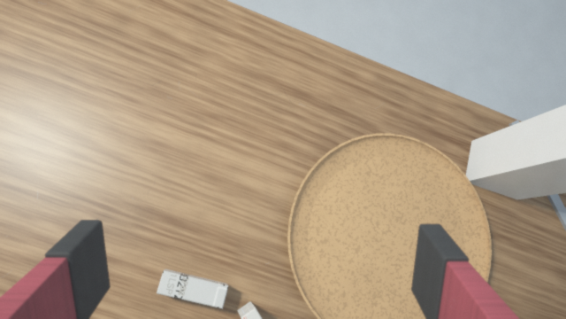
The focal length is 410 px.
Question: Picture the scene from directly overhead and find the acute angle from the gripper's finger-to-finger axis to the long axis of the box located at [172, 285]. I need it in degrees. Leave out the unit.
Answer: 13

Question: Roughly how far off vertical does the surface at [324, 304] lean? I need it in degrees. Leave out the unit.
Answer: 71

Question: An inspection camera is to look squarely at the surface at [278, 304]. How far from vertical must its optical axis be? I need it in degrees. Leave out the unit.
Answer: 0

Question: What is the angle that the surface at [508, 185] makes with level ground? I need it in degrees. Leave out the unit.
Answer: 90

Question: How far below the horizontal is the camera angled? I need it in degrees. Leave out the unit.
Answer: 74

